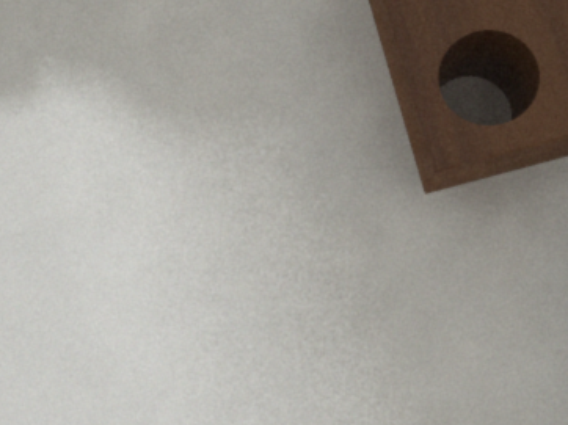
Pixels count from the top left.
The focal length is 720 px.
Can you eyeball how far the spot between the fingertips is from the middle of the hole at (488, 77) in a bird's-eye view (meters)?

0.09 m

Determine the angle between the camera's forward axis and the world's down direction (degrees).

10 degrees

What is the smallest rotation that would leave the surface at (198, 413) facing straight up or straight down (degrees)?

0 degrees

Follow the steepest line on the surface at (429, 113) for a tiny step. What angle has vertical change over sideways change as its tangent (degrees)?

1 degree

